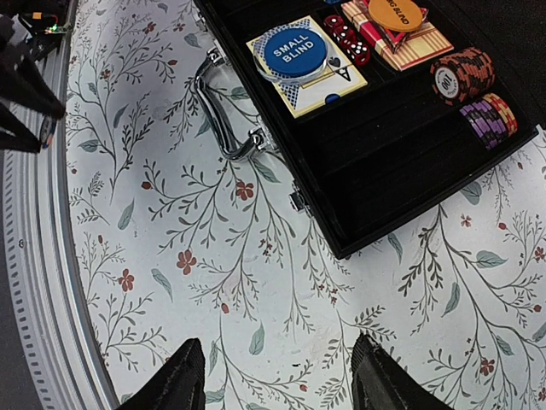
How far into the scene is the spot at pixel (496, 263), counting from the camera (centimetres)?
18.3 cm.
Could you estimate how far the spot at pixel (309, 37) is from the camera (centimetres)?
20.2 cm.
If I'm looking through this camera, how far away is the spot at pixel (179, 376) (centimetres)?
6.9 cm.
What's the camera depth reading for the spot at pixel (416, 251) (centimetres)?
19.7 cm.
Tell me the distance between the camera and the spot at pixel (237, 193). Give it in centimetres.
22.6 cm.
